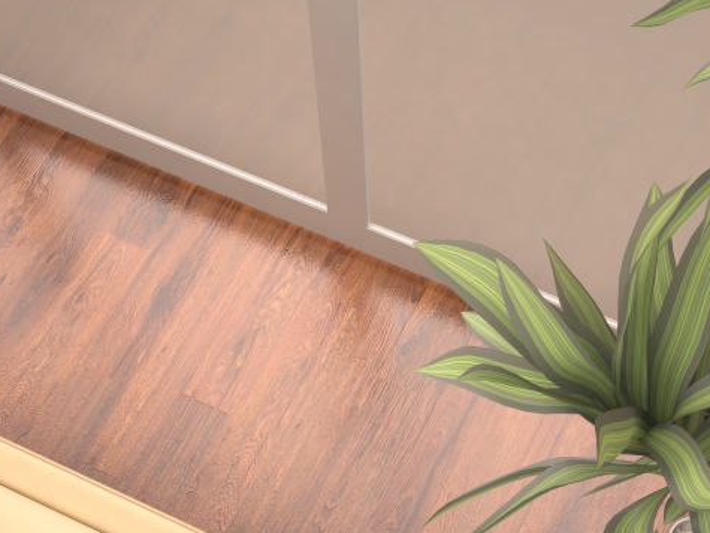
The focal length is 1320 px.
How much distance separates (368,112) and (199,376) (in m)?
0.72

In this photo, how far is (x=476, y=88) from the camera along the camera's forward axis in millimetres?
2478

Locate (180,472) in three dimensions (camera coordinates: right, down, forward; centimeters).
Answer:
(-38, 45, 284)

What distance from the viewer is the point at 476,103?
2.51 meters

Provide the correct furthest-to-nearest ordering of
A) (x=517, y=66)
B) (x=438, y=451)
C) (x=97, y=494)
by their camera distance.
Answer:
1. (x=438, y=451)
2. (x=517, y=66)
3. (x=97, y=494)

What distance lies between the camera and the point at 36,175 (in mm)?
3289

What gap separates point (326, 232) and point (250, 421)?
0.50 m

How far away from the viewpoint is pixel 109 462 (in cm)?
286

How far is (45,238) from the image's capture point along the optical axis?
3.19 meters

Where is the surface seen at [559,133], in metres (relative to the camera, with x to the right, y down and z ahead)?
(0.37, -0.24, 2.46)

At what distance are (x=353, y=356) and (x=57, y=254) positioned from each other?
0.75 m

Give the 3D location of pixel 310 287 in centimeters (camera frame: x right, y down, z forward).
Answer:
(-10, 5, 309)

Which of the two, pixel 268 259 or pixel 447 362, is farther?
pixel 268 259

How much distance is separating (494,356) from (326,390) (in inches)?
58.3

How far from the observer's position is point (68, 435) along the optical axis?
2.90 m

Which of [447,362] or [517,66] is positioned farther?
[517,66]

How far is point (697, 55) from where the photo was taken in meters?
2.15

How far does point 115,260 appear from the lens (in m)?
3.15

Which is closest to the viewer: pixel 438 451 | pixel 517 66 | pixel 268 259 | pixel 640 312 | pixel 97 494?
pixel 640 312

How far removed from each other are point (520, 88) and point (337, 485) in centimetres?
94

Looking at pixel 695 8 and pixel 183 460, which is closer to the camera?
pixel 695 8

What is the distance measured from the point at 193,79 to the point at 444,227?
0.62 meters

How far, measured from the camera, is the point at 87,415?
2.92 m
